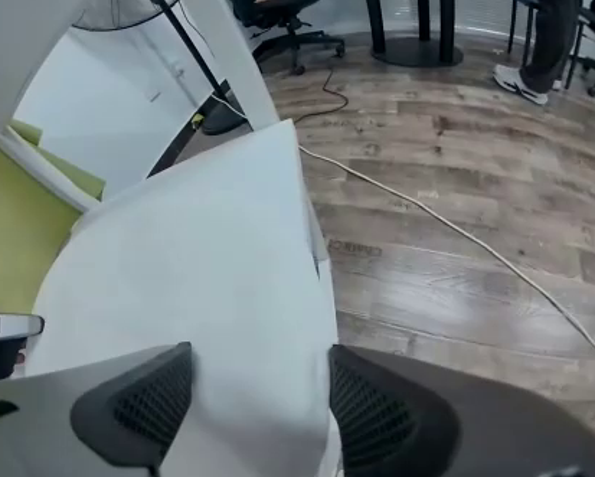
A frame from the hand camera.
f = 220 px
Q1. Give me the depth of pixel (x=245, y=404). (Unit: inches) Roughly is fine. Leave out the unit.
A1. 4

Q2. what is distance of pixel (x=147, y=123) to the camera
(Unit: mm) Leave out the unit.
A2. 913

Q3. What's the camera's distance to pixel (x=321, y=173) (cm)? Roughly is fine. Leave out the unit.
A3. 75

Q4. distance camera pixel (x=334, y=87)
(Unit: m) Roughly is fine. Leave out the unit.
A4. 1.04

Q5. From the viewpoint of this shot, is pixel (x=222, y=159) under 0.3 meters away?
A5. Yes.

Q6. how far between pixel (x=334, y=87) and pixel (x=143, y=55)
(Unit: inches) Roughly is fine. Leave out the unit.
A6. 41

